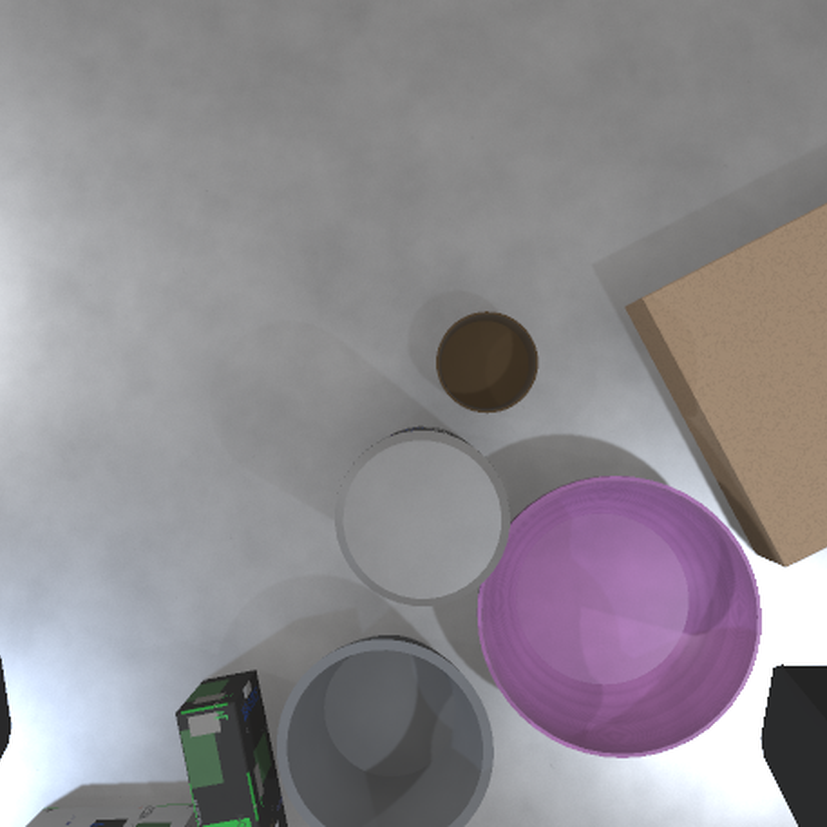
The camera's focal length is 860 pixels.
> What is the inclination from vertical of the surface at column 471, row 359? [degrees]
90°
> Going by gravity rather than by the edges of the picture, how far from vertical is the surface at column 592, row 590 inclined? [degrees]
90°
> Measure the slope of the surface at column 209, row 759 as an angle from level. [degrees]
0°
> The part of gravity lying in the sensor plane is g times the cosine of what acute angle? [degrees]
89°
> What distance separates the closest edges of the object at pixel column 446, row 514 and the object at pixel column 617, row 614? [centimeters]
0.4 centimetres
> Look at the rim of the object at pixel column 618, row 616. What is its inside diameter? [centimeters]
13.3 centimetres
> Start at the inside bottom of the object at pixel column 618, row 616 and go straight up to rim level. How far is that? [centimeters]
4.0 centimetres
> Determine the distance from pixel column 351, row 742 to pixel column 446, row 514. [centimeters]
17.8 centimetres
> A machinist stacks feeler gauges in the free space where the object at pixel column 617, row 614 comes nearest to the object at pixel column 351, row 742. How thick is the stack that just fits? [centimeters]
1.1 centimetres
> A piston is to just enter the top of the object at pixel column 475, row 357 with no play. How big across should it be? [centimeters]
5.0 centimetres
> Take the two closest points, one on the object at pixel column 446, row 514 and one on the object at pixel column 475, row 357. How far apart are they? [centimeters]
1.4 centimetres
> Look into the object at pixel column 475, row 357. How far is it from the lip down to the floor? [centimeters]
1.9 centimetres
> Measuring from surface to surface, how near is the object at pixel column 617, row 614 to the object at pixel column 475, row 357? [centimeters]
4.7 centimetres
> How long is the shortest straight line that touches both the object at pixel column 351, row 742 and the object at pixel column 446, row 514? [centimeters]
2.8 centimetres
